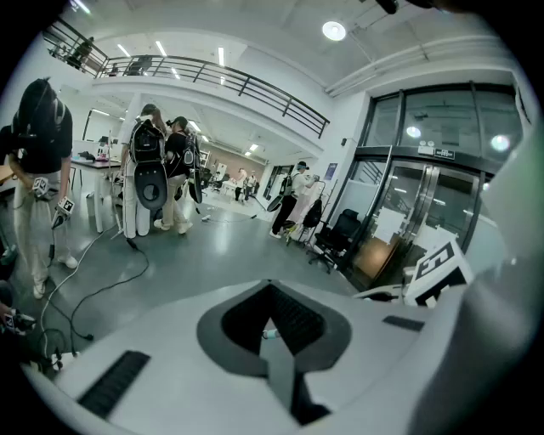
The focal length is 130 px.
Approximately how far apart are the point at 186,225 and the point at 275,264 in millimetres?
1371

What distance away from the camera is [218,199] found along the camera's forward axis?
14.415 ft

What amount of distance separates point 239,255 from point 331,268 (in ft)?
5.939

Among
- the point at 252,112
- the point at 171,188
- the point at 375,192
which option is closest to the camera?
the point at 171,188

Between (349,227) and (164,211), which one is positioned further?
(349,227)

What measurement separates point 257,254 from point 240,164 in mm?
5448

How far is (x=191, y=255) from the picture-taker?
1.283m

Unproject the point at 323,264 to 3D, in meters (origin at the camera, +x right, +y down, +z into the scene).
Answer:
(1.008, 0.945, 2.359)

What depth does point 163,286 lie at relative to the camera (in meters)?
0.778

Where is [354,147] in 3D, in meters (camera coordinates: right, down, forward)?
(1.947, -1.673, 2.543)

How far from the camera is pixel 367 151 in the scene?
2275 millimetres

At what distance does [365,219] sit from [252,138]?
4.324m

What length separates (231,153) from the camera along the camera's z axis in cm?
582.6

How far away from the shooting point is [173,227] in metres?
1.597

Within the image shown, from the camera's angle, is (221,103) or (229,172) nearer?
(221,103)

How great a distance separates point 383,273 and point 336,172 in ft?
7.710

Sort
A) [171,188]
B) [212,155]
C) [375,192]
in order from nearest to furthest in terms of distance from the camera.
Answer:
[171,188], [375,192], [212,155]

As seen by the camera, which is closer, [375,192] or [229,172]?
[375,192]

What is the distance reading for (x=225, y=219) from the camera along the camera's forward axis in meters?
2.761

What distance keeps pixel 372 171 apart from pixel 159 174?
11.683 feet

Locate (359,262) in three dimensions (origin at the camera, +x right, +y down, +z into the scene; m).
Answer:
(1.628, 0.849, 2.075)

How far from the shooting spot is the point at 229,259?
1523mm

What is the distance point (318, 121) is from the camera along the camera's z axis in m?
3.101
